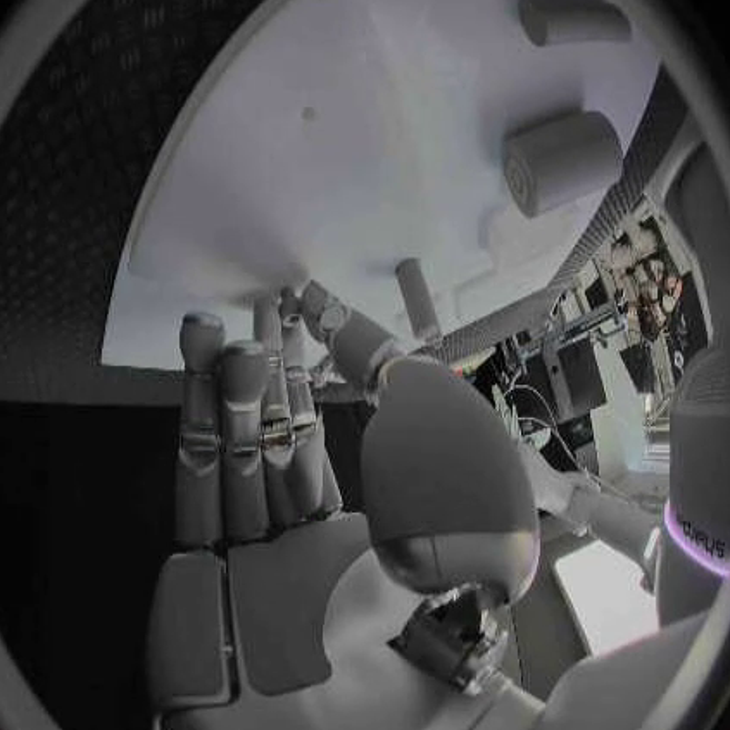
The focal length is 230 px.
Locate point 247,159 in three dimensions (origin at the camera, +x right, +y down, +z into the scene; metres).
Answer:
(-0.041, -0.062, 0.066)

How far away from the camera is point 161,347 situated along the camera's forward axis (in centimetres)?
13.1

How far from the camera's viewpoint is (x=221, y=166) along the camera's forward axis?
63 millimetres

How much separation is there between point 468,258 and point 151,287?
219 millimetres

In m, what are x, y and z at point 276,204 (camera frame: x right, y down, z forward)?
(-0.037, -0.057, 0.088)

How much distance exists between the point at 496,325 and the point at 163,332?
52.4 centimetres

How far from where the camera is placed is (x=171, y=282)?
0.304ft

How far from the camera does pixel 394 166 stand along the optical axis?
0.09 meters

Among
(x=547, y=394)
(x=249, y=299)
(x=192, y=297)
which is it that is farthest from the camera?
(x=547, y=394)

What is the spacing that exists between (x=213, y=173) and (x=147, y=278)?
0.06 meters

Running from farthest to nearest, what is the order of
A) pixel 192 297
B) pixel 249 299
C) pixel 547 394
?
1. pixel 547 394
2. pixel 249 299
3. pixel 192 297

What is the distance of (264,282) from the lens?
0.13 metres

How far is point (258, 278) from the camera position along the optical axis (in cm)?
12.3

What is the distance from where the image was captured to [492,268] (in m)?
0.20

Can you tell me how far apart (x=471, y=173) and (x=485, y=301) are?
0.20 meters

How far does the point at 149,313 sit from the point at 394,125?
151 millimetres

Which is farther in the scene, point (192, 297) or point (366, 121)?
point (192, 297)

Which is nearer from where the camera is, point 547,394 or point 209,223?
point 209,223

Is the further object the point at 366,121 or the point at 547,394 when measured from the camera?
the point at 547,394

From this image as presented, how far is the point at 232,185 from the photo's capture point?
0.235 ft

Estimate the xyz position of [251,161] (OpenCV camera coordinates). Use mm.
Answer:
(-41, -62, 67)

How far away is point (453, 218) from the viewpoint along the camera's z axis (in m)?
0.13

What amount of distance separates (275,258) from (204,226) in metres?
0.04
